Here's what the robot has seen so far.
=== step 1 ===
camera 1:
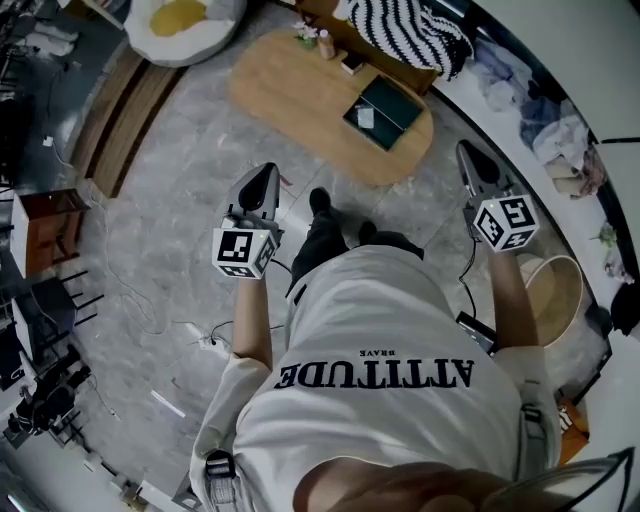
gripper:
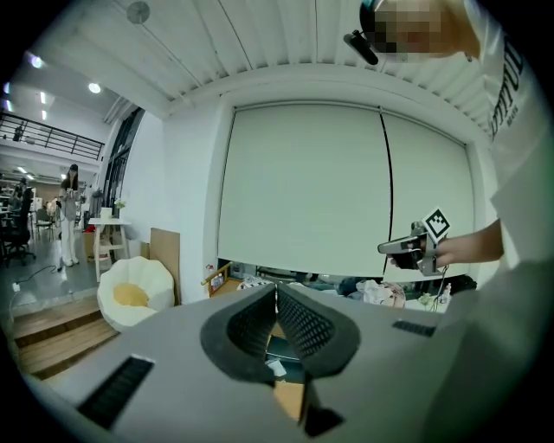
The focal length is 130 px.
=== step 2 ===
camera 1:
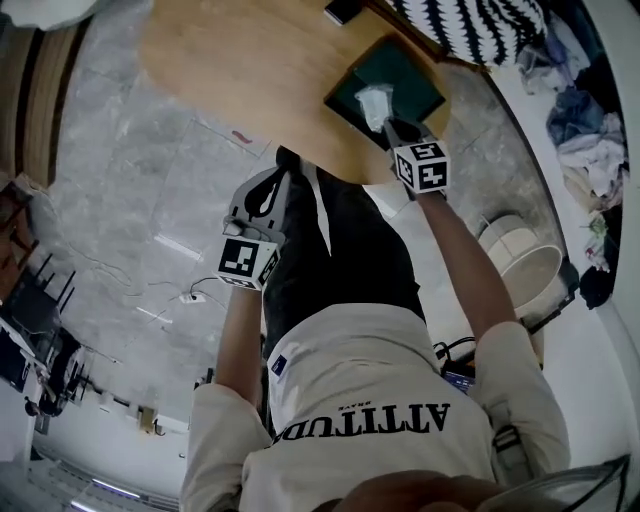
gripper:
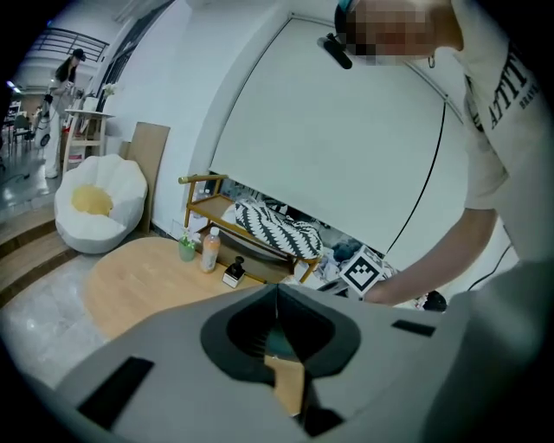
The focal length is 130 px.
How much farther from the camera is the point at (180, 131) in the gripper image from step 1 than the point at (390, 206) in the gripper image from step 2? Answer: 42cm.
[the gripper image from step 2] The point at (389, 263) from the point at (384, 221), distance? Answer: 49cm.
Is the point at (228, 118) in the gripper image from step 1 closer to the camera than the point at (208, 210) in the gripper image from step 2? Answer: No.
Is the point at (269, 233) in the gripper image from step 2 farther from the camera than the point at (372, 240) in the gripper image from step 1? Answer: No.
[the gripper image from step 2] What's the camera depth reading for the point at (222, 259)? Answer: 67cm.
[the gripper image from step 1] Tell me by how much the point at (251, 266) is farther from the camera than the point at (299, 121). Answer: 73cm.
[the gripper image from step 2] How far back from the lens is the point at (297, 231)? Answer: 55cm.
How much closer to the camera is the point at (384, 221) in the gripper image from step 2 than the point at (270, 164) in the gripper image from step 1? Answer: 34cm.
